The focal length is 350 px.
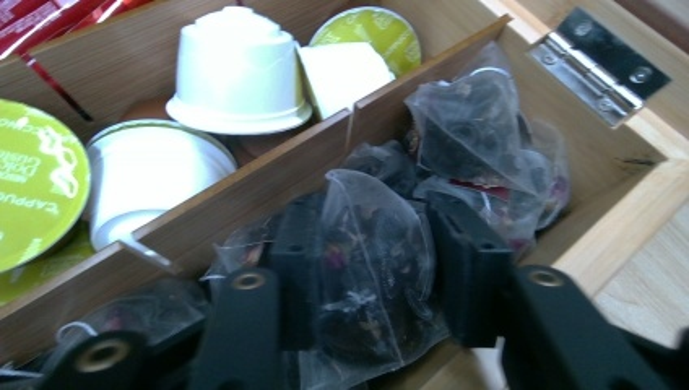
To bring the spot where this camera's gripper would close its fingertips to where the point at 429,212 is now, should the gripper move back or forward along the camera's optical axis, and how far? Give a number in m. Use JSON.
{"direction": "back", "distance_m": 0.022}

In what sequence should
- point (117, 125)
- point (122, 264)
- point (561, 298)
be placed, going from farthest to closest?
point (117, 125)
point (122, 264)
point (561, 298)

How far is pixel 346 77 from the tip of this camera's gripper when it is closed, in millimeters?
51

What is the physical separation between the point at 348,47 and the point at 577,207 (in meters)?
0.103

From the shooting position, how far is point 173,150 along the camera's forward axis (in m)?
0.112

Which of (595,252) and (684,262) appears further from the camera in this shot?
(684,262)

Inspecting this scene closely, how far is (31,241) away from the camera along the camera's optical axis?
92 millimetres

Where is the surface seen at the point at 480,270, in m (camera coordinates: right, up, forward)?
(0.027, -0.015, 0.070)

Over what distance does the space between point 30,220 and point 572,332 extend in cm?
12.5

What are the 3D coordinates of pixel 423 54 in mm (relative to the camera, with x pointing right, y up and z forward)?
(36, 64, 159)

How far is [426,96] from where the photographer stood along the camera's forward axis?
0.104m

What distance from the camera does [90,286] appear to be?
0.087m

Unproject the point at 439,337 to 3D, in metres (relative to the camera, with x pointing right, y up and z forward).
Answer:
(0.023, -0.034, 0.084)

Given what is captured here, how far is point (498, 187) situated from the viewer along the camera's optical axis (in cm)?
11.5

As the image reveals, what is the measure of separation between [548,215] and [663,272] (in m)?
0.103

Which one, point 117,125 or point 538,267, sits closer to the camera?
point 538,267

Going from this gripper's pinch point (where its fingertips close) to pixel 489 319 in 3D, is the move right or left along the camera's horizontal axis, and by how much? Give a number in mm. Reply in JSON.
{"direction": "right", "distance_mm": 21}

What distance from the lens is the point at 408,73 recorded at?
10.9 centimetres

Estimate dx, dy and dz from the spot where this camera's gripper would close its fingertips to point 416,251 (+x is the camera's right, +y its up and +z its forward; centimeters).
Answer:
(0.9, -0.5, -2.8)

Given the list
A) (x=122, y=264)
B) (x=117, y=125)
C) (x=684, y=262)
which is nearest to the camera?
(x=122, y=264)

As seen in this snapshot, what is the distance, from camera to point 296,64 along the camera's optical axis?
125 mm

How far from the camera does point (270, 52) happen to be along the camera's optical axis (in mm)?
116

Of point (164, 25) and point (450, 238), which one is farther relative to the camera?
point (164, 25)

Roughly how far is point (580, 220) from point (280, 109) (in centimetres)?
10.4

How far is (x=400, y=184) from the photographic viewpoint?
0.391ft

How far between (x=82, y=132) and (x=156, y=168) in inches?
1.88

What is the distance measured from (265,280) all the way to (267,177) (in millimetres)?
42
